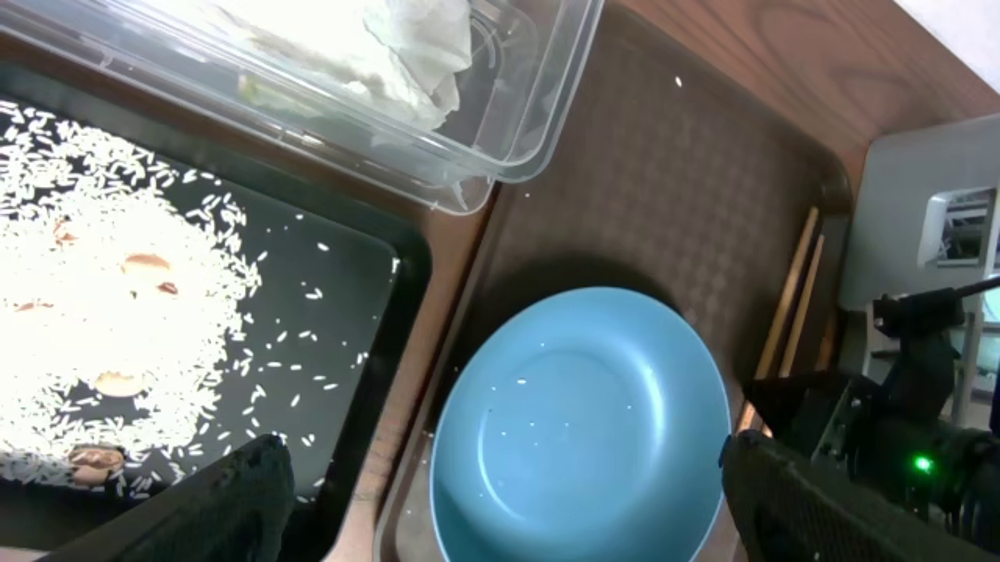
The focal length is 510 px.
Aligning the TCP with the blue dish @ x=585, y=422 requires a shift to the right.
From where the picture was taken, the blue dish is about 0.339 meters away.
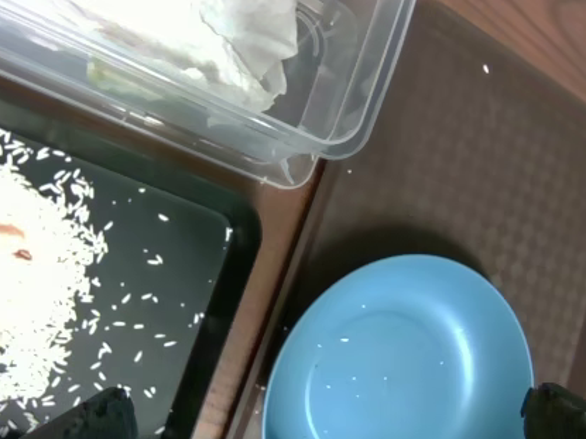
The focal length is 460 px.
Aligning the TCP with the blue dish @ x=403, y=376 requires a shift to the right.
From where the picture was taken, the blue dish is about 0.340 meters away.
